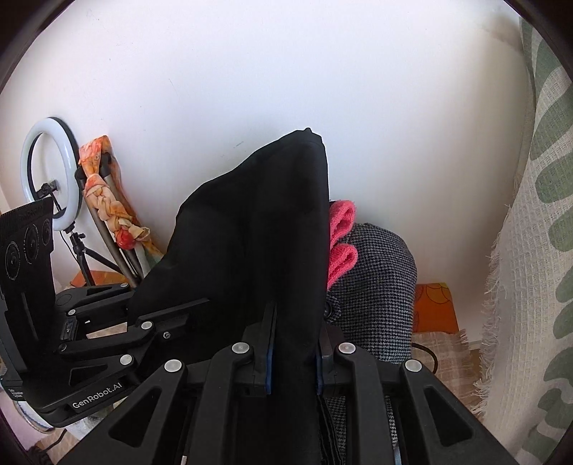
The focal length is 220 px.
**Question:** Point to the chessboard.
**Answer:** I don't see any chessboard in this image.

**Question:** How far is it from point (101, 245) over to point (427, 83) (centimeters)? Reply in plain English.
**Answer:** My estimate is 62.4 cm.

**Question:** What is the depth value of point (235, 259) (centimeters)? Reply in plain English.
**Answer:** Looks like 15.1 cm.

